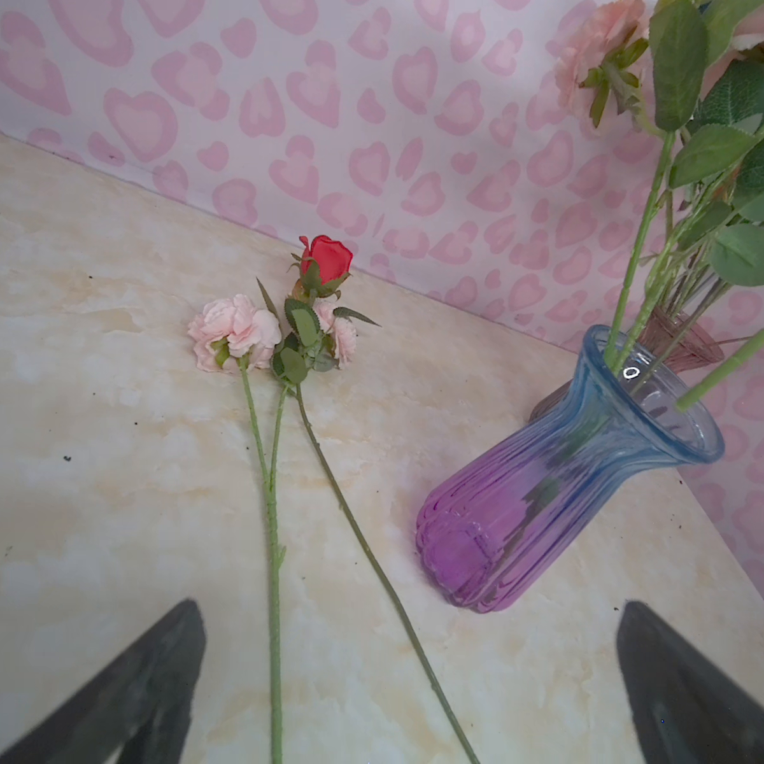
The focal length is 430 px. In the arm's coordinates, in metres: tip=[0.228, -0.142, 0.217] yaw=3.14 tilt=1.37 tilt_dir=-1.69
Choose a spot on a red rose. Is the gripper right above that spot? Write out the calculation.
Red rose: at (326, 253)
Going straight down, the gripper lands: below the image
Offset right in the image ≈ -0.022 m
Offset up in the image ≈ 0.379 m
Image right, in the arm's axes = (cos(yaw), sin(yaw)) = (cos(3.14), sin(3.14)) = (-1.000, 0.002)
Image up, in the arm's axes = (-sin(yaw), cos(yaw)) = (-0.002, -1.000)
Move = offset right × image right + offset up × image up = -0.022 × (-1.000, 0.002) + 0.379 × (-0.002, -1.000) = (0.021, -0.379) m
Target = tip + move = (0.228, -0.142) + (0.021, -0.379) = (0.249, -0.521) m
Distance to move = √(0.021² + (-0.379)²) = 0.380 m
Lined up (within 0.02 m)? 0.380 ≥ 0.02, so no
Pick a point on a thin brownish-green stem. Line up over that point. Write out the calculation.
Thin brownish-green stem: at (326, 468)
Going straight down, the gripper lands: below the image
Offset right in the image ≈ 0.041 m
Offset up in the image ≈ 0.203 m
Image right, in the arm's axes = (cos(yaw), sin(yaw)) = (cos(3.14), sin(3.14)) = (-1.000, 0.002)
Image up, in the arm's axes = (-sin(yaw), cos(yaw)) = (-0.002, -1.000)
Move = offset right × image right + offset up × image up = 0.041 × (-1.000, 0.002) + 0.203 × (-0.002, -1.000) = (-0.041, -0.203) m
Target = tip + move = (0.228, -0.142) + (-0.041, -0.203) = (0.187, -0.345) m
Distance to move = √((-0.041)² + (-0.203)²) = 0.207 m
Lined up before moving (within 0.02 m)? 0.207 ≥ 0.02, so no
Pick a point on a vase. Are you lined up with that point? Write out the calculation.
Vase: at (513, 507)
Going straight down, the gripper lands: below the image
Offset right in the image ≈ 0.148 m
Offset up in the image ≈ 0.139 m
Image right, in the arm's axes = (cos(yaw), sin(yaw)) = (cos(3.14), sin(3.14)) = (-1.000, 0.002)
Image up, in the arm's axes = (-sin(yaw), cos(yaw)) = (-0.002, -1.000)
Move = offset right × image right + offset up × image up = 0.148 × (-1.000, 0.002) + 0.139 × (-0.002, -1.000) = (-0.148, -0.139) m
Target = tip + move = (0.228, -0.142) + (-0.148, -0.139) = (0.080, -0.281) m
Distance to move = √((-0.148)² + (-0.139)²) = 0.203 m
Lined up (within 0.02 m)? 0.203 ≥ 0.02, so no
